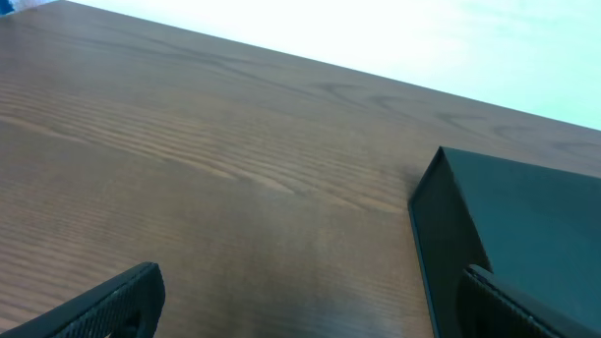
Input: what is distance of pixel column 101, row 161 to the camera
Give it in centimeters.
Output: Somewhere near 31.8 cm.
Input: what is distance of pixel column 241, row 79 to the camera
Give it in centimeters.
Output: Somewhere near 49.3 cm.
Input: what is distance of pixel column 22, row 150 to the camera
Give it in centimeters.
Output: Somewhere near 31.0 cm.
